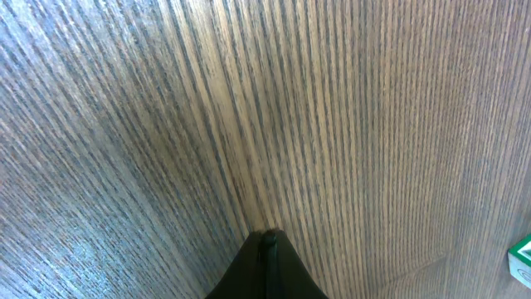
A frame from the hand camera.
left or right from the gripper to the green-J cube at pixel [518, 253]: right
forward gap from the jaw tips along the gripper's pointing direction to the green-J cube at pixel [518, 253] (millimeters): 47
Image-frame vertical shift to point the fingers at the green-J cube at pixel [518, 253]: down
